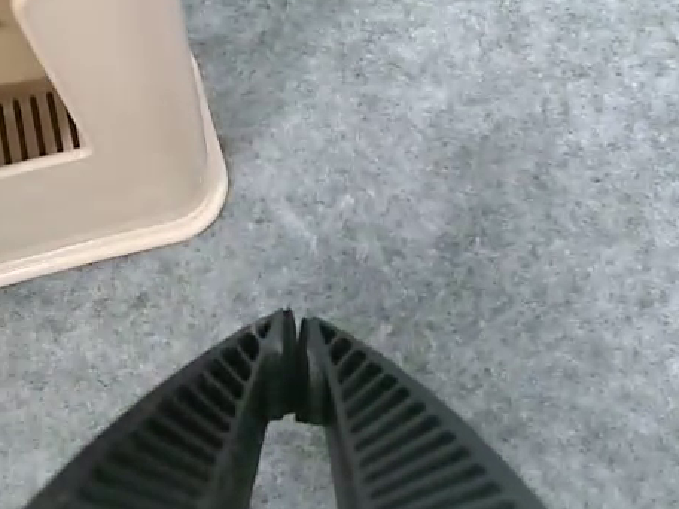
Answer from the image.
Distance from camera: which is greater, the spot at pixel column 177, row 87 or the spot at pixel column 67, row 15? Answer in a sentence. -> The spot at pixel column 177, row 87 lies farther out.
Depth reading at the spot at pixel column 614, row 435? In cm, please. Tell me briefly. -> 17.7 cm, roughly.
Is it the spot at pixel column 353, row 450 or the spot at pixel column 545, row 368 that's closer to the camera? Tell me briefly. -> the spot at pixel column 353, row 450
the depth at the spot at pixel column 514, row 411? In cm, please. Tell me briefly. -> Somewhere near 17.7 cm.
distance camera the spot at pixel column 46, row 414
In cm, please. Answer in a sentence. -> The spot at pixel column 46, row 414 sits about 17.2 cm away.
